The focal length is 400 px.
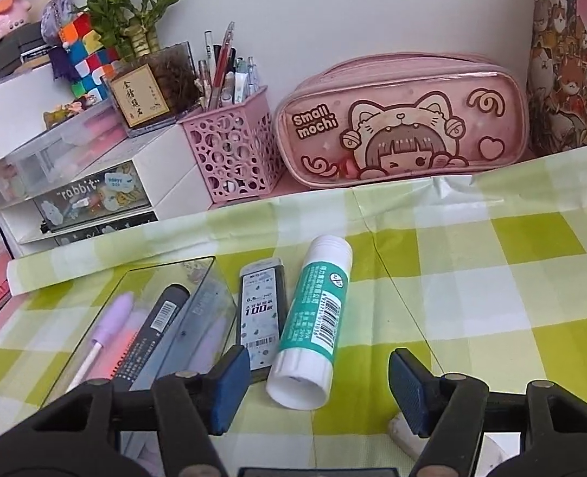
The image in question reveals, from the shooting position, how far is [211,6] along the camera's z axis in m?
0.37

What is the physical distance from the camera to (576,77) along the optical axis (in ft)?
0.76

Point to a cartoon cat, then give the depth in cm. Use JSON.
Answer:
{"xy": [402, 127], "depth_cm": 32.0}

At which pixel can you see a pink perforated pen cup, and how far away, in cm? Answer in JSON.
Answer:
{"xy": [231, 157], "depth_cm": 39.6}

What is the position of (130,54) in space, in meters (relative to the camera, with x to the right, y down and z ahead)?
(-0.172, -0.193, 0.368)

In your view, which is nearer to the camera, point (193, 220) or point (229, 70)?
point (193, 220)

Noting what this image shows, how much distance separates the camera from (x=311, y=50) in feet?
1.26

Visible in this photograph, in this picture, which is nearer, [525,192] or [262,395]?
[262,395]

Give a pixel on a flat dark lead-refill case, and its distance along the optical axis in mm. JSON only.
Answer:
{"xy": [259, 311], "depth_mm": 245}

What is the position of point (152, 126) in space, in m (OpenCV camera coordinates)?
(-0.147, -0.117, 0.390)

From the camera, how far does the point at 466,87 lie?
293mm

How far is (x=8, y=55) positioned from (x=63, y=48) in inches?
2.62

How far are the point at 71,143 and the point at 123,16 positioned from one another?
14.5cm

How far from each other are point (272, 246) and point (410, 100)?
0.16 metres

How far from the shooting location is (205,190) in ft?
1.38

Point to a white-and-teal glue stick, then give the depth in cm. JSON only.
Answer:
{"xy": [315, 325], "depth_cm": 19.1}

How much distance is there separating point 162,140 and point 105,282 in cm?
14.2

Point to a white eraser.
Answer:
(404, 431)

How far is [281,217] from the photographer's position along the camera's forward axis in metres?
0.32

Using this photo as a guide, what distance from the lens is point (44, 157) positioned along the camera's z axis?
1.024 ft

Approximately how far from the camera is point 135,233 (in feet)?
1.08
